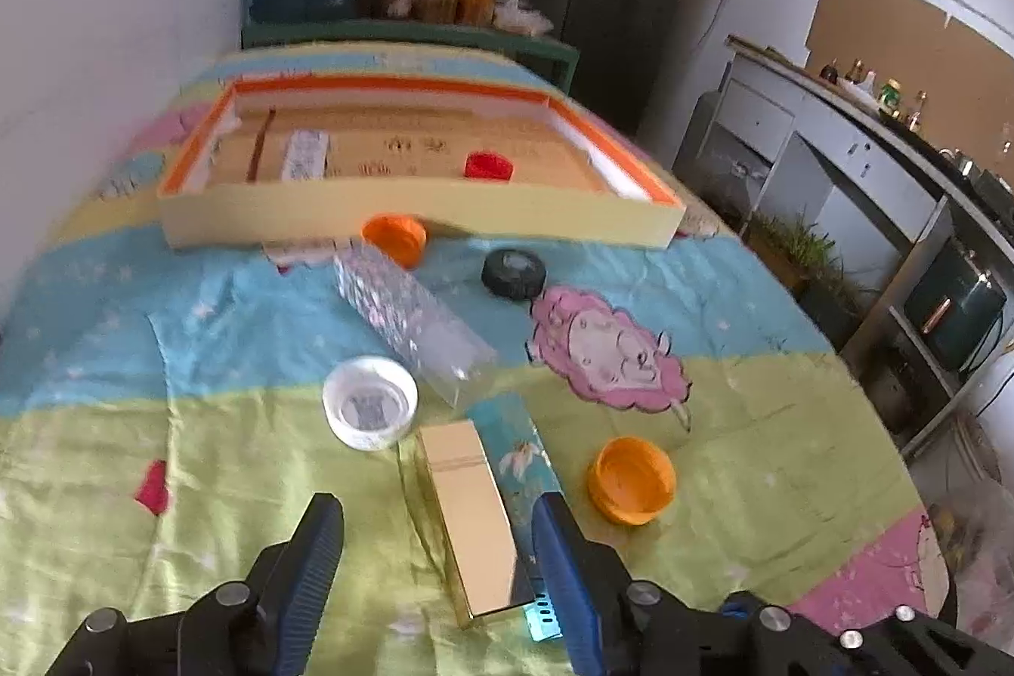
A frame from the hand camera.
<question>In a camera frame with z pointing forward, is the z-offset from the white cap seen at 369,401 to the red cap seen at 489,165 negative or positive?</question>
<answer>Positive</answer>
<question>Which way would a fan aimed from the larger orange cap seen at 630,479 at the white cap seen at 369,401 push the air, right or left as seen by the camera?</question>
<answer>Left</answer>
